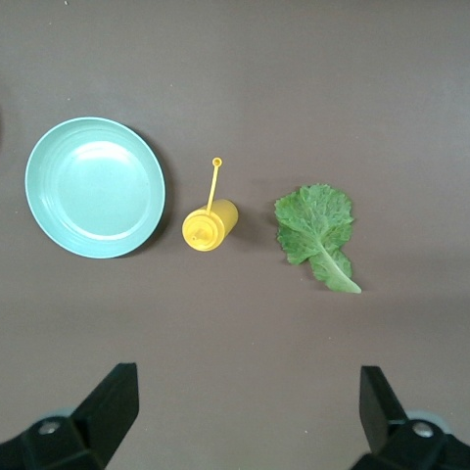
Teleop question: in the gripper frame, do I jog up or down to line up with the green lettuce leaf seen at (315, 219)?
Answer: Up.
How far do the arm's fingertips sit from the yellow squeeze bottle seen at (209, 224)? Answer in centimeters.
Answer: 26.6 centimeters.
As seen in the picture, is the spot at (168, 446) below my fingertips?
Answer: Yes.
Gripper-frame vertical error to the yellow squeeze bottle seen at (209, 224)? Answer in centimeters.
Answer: 4.4 centimeters up.
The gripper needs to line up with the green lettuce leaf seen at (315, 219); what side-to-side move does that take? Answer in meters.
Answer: 0.069 meters to the right.
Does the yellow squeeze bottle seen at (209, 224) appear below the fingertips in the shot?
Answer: No.
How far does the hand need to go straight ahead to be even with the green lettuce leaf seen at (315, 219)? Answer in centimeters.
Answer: 38.5 centimeters.
